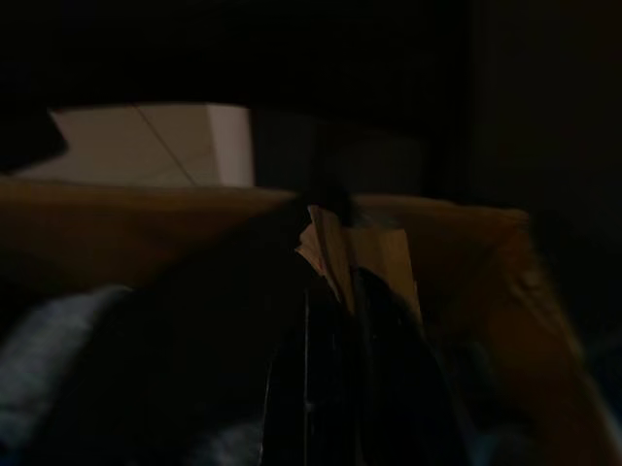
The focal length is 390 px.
Point <533, 282> sits 27.4 cm from the camera.
Of point <317, 223> and point <160, 190>, the one sitting further away is point <160, 190>.
In the real scene, point <48, 427> and point <85, 319> are separated by 8.1 cm, point to point.
The estimated depth of point <147, 254> from the camera is 29.3 cm.
Point <505, 220> lies at roughly 28.5 cm from the camera.
Point <85, 319> has a depth from the camera of 30.4 cm.
